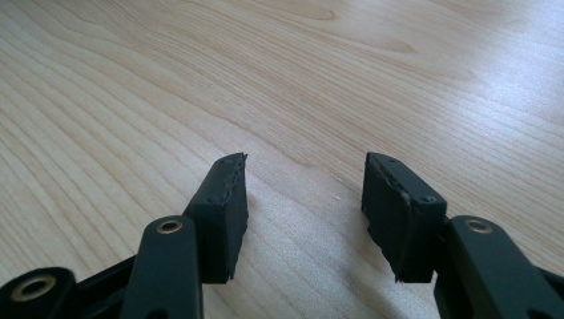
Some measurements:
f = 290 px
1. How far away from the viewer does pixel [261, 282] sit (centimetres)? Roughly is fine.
Roughly 10 centimetres.
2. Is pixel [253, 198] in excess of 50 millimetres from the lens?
Yes.
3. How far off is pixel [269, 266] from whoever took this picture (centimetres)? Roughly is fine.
Roughly 10 centimetres.
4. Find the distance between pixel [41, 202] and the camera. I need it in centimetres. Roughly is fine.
Roughly 11 centimetres.
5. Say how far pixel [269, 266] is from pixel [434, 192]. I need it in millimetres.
Roughly 59 millimetres.
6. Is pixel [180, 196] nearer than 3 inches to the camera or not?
No.
